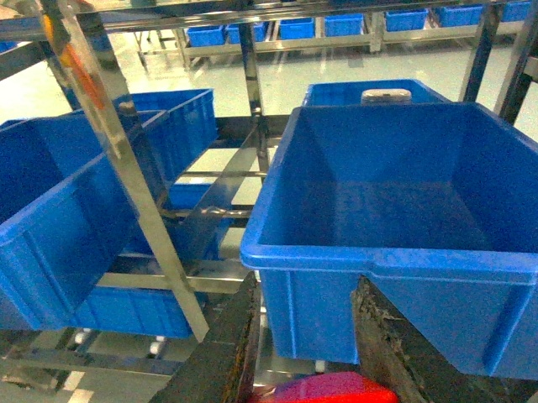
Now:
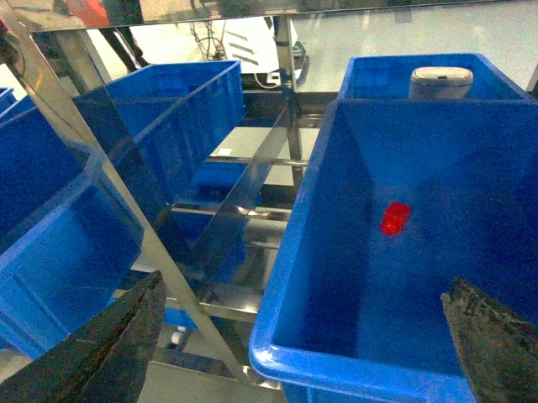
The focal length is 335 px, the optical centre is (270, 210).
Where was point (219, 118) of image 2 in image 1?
[195, 136]
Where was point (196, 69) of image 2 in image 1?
[171, 97]
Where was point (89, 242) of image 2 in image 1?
[86, 219]
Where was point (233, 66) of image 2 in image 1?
[206, 92]
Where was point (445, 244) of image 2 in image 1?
[398, 219]
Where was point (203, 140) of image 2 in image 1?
[181, 151]
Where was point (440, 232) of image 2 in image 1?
[393, 211]
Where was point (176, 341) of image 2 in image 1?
[155, 351]
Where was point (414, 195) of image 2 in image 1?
[370, 186]
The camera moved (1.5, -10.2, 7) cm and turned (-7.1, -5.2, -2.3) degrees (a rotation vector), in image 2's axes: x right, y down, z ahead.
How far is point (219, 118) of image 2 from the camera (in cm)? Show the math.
Match in image 1: (195, 136)
Lens distortion: small
Corrected for the turn = (195, 136) rotated by (7.1, 5.2, 2.3) degrees = (228, 90)
Shift in y = 90 - 118 = -28 px
Pixels from centre = 90 - 210 = -120 px
Depth = (focal length * move down - pixels from centre * move ahead) / shift = (335 * (-10.2) - (-120) * 7) / (-28) = (-3417 - (-840)) / (-28) = -2577 / (-28) = 92.0 cm
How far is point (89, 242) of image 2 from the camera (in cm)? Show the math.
Match in image 1: (86, 219)
Lens distortion: small
Corrected for the turn = (86, 219) rotated by (7.1, 5.2, 2.3) degrees = (124, 171)
Shift in y = 171 - 242 = -71 px
Pixels from centre = 171 - 210 = -39 px
Depth = (focal length * move down - pixels from centre * move ahead) / shift = (335 * (-10.2) - (-39) * 7) / (-71) = (-3417 - (-273)) / (-71) = -3144 / (-71) = 44.3 cm
